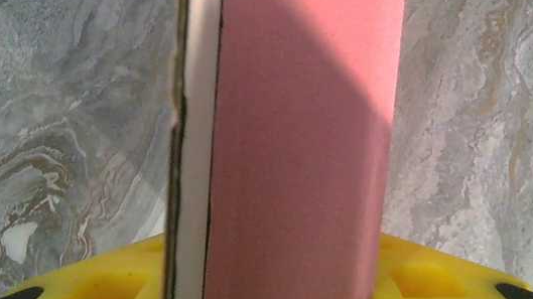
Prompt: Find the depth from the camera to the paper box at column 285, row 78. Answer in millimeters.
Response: 57 mm.

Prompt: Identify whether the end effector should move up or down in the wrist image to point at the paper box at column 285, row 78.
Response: Up.

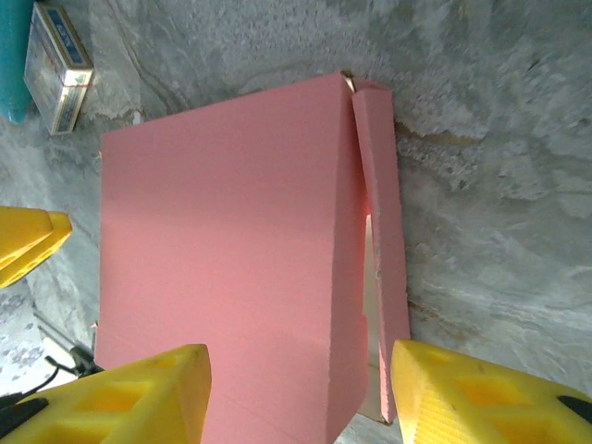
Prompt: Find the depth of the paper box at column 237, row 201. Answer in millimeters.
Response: 153 mm.

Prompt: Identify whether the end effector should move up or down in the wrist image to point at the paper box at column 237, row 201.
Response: Up.

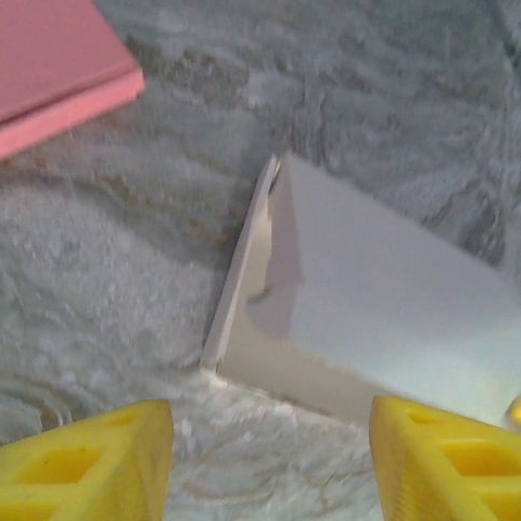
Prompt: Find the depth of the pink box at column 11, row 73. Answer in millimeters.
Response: 202 mm.

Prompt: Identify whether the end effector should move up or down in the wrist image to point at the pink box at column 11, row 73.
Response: Up.

